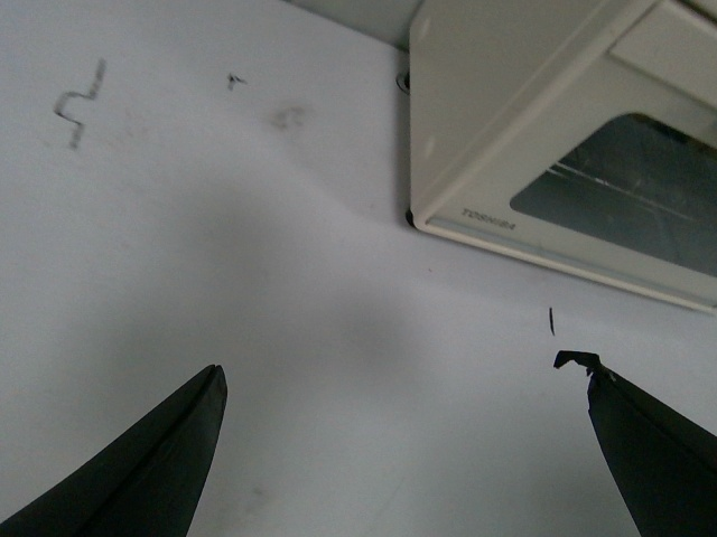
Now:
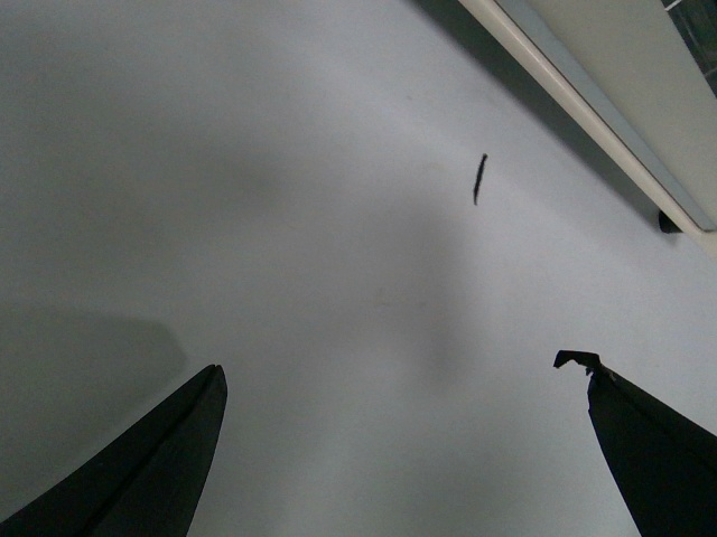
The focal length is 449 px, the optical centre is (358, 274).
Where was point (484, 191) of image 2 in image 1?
[557, 326]
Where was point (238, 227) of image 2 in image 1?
[454, 381]
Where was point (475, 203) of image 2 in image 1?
[553, 333]
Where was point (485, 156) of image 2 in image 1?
[551, 308]
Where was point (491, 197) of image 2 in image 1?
[563, 328]
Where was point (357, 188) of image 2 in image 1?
[494, 349]
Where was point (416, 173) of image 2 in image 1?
[518, 332]
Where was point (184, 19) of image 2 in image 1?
[413, 307]
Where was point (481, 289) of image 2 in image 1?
[573, 380]
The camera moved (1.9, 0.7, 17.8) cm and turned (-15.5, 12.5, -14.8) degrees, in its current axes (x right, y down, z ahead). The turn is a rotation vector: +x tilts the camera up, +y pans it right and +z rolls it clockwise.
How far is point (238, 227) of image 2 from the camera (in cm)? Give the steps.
Match in image 1: (454, 381)
Lens distortion: small
Without the rotation = (454, 381) rotated by (15.5, -12.5, 14.8) degrees = (340, 265)
Shift in x = 340 - 238 = 102 px
Pixels from centre = 340 - 358 = -18 px
Depth = (focal length * move right - pixels from centre * move ahead) / shift = (449 * 1.9 - (-18) * 17.8) / 102 = (853.1 - (-320.4)) / 102 = 1173.5 / 102 = 11.5 cm
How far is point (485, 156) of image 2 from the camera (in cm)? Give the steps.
Match in image 1: (551, 308)
Lens distortion: small
Without the rotation = (551, 308) rotated by (15.5, -12.5, 14.8) degrees = (446, 222)
Shift in y = 222 - 156 = 66 px
Pixels from centre = 222 - 274 = -52 px
Depth = (focal length * move down - pixels from centre * move ahead) / shift = (449 * 0.7 - (-52) * 17.8) / 66 = (314.3 - (-925.6)) / 66 = 1239.9 / 66 = 18.8 cm
